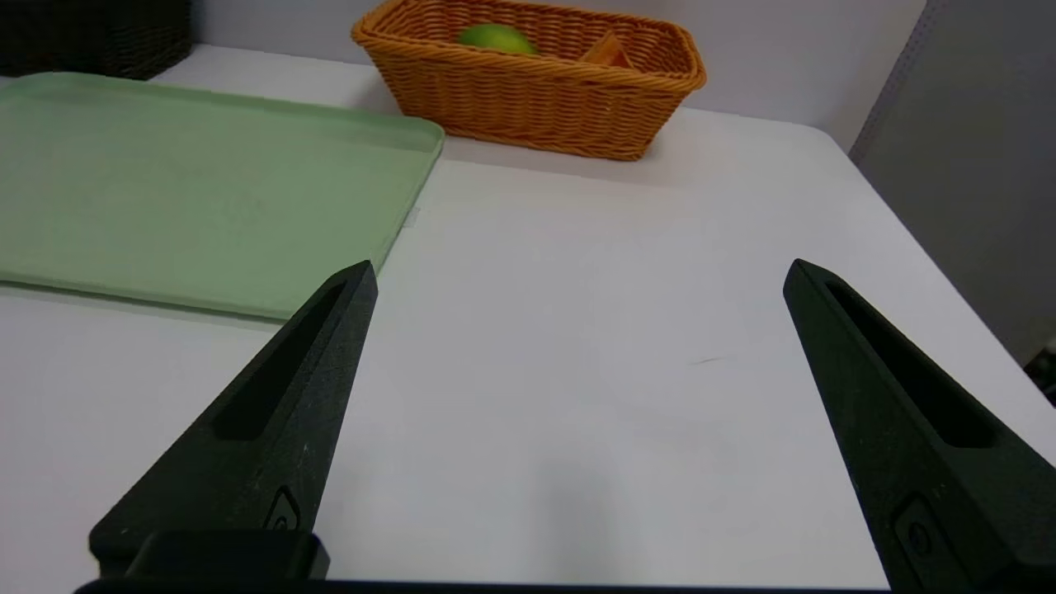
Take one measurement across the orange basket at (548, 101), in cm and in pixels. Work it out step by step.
True size ≈ 25.6 cm
Edges: (370, 56), (686, 95)
Size in pixels = √((686 - 370)² + (95 - 56)²) = 318 px
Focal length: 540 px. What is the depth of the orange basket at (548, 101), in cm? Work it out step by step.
Depth = focal length × true size / size in pixels = 540 × 25.6 / 318 = 43.5 cm
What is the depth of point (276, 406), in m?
0.084
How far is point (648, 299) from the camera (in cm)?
34.1
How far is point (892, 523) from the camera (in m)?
0.080
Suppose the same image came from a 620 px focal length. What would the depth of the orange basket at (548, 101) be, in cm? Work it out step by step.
Depth = focal length × true size / size in pixels = 620 × 25.6 / 318 = 49.9 cm
